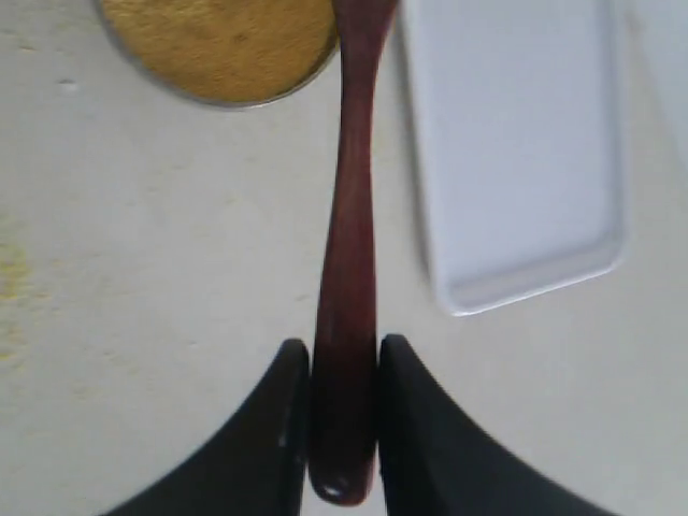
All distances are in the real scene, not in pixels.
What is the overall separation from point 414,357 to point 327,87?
28.6 centimetres

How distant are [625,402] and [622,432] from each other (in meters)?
0.03

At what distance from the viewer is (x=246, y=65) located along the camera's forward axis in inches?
11.78

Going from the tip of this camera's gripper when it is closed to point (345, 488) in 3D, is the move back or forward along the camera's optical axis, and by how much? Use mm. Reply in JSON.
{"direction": "back", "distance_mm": 19}

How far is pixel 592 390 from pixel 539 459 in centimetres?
7.8

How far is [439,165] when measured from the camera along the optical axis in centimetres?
39.4

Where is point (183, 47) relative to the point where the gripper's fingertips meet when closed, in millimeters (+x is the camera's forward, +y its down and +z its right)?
(164, -132, -84)

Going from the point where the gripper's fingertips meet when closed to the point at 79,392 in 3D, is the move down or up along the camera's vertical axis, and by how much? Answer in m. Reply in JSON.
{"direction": "down", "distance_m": 0.061}

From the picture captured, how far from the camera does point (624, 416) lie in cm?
49.0

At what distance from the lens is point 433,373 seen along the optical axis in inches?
16.10

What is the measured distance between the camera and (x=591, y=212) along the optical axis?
450 millimetres

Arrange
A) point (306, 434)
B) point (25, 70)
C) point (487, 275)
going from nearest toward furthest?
point (306, 434) < point (25, 70) < point (487, 275)

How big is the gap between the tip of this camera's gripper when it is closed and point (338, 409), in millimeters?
17

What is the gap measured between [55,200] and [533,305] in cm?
35.8

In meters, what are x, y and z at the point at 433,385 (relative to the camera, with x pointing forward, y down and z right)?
(0.096, 0.027, 0.017)

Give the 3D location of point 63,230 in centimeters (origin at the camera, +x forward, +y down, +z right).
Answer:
(31.1, -0.3, -16.1)

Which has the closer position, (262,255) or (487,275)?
(262,255)

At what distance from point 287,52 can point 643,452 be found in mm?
485

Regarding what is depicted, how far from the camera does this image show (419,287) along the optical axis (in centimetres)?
39.9

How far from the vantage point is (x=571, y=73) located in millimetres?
430

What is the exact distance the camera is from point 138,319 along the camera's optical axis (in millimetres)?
328

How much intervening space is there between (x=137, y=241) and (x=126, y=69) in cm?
10.3

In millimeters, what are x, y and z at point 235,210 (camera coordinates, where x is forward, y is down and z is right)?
(346, -17, -69)

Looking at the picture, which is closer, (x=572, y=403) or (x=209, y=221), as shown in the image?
(x=209, y=221)

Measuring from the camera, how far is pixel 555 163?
433 millimetres

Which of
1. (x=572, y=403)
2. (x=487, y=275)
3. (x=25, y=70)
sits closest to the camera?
(x=25, y=70)

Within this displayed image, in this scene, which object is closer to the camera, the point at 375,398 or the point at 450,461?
the point at 450,461
